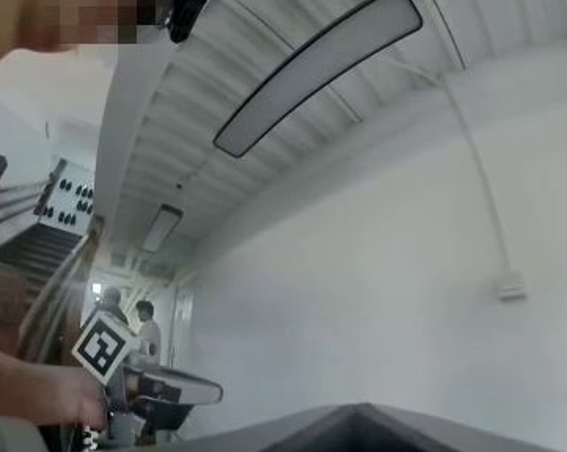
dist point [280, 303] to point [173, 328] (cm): 263
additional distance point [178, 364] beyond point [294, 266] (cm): 125
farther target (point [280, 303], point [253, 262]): point [253, 262]
